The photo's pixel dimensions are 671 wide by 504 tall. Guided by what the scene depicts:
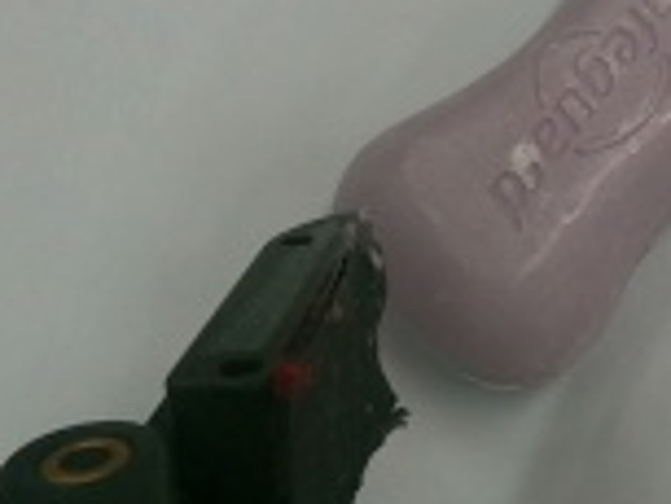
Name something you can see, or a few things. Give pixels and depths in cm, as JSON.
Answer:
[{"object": "pink Safeguard soap bar", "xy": [603, 129], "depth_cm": 14.4}]

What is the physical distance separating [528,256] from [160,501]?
3.33 inches

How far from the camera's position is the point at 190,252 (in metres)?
0.19

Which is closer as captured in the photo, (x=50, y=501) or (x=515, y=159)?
(x=50, y=501)

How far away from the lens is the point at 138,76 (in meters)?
0.20

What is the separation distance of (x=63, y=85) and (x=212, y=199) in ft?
0.14

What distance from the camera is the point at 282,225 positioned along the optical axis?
18.5 centimetres

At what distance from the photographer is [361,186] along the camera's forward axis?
0.508 ft

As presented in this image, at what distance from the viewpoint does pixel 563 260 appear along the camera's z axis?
0.14 meters

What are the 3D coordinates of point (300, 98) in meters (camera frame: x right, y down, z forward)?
(-0.006, -0.030, 0.194)

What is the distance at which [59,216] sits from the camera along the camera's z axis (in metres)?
0.20

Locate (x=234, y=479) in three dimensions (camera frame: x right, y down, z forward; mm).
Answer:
(-7, 18, 76)

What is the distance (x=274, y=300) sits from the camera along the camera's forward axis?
0.09 metres

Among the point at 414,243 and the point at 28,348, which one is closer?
the point at 414,243

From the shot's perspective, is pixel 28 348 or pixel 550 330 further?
pixel 28 348

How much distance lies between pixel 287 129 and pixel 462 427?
6.9cm

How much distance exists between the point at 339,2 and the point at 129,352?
8.1 centimetres

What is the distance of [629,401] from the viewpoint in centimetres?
15.8
